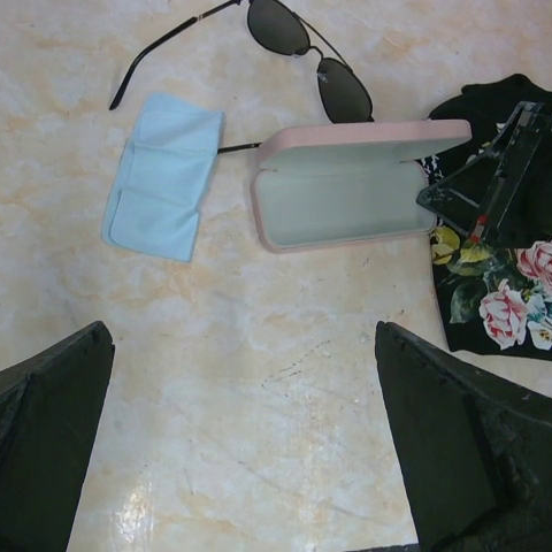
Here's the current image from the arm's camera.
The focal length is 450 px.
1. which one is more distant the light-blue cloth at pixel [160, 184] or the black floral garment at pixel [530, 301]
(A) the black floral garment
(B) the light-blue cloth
A
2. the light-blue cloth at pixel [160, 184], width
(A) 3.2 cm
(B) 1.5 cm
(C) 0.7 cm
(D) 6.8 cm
D
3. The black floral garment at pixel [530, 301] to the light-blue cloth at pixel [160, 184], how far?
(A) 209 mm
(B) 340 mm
B
